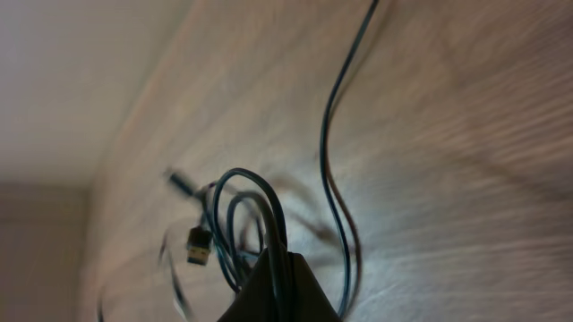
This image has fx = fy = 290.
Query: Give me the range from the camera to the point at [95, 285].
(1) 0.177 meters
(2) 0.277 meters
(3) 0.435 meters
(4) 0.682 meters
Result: (4)
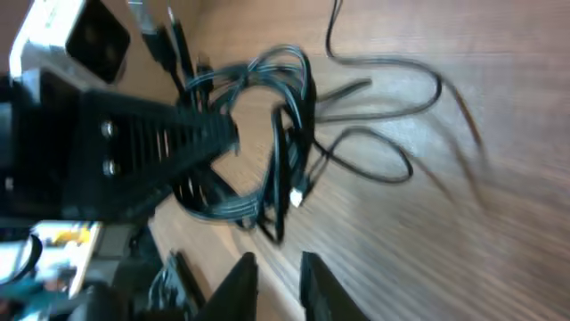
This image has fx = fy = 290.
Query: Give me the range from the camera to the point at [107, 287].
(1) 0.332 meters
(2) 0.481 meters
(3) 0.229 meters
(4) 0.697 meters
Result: (1)
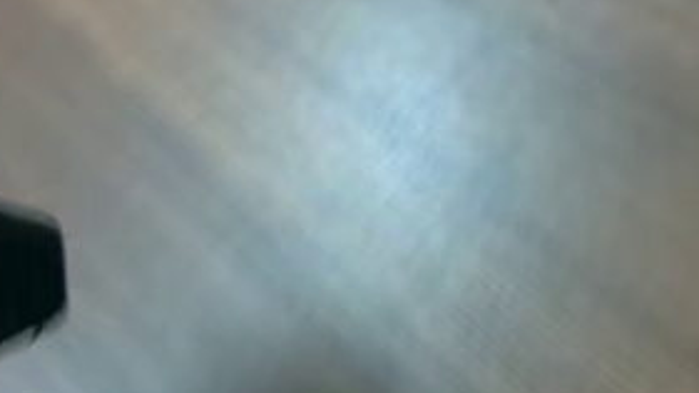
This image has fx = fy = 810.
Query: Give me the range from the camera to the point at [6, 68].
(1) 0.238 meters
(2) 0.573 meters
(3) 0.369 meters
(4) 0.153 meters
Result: (3)
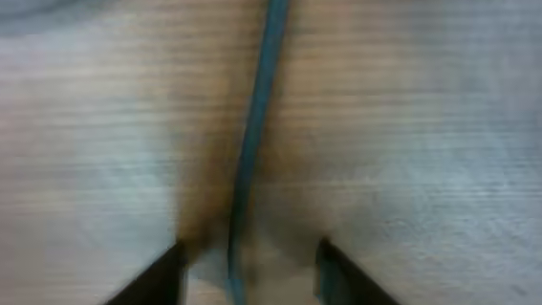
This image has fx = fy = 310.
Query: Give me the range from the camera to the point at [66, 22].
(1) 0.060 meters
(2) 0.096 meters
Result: (1)
